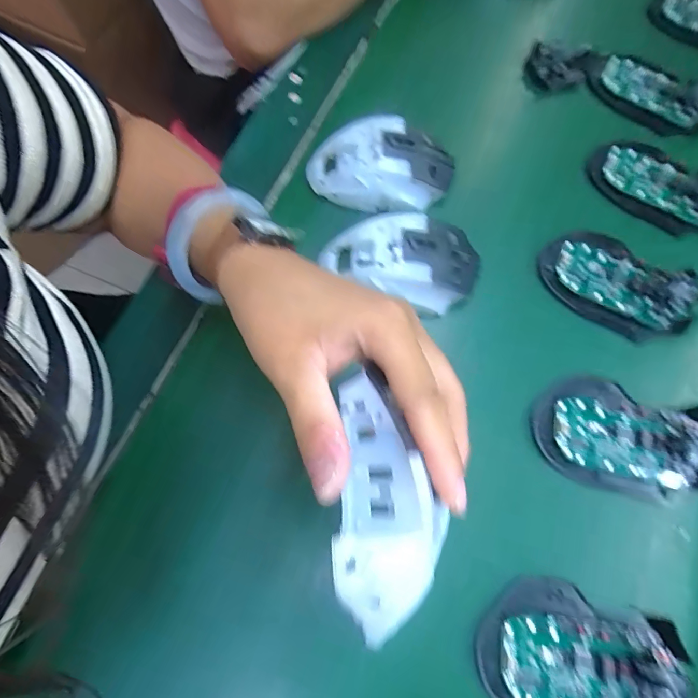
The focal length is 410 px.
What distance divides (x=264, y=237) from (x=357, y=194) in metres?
0.15

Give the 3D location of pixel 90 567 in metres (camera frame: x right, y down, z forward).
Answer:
(-0.172, 0.146, 0.277)

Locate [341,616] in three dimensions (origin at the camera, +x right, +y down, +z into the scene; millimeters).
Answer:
(-5, 189, 292)

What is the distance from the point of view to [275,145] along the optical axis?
1.972 ft

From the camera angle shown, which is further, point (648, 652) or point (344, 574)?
point (648, 652)

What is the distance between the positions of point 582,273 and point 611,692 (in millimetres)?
269

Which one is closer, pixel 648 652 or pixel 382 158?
pixel 648 652

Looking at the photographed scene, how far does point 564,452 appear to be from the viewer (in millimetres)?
275

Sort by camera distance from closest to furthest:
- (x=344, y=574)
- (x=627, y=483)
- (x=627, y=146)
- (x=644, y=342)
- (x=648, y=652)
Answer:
(x=344, y=574) < (x=648, y=652) < (x=627, y=483) < (x=644, y=342) < (x=627, y=146)

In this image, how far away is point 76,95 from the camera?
242 mm

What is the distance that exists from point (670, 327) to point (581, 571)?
0.19 metres

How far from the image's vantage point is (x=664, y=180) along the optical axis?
0.35 metres

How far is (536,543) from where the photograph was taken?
0.27 m

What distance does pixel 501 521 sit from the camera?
27.3cm

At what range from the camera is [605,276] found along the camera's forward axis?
1.042 ft

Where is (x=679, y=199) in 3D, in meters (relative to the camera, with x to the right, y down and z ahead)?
(0.276, -0.124, 0.343)

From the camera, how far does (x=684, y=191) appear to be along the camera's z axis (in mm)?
343

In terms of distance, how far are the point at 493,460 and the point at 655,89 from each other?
1.234 ft

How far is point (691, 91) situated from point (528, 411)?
1.120 ft

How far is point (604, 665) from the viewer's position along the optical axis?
0.771 feet

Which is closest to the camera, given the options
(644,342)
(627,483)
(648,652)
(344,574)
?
(344,574)

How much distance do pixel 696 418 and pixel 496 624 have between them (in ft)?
0.61

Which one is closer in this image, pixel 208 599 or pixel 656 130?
pixel 208 599
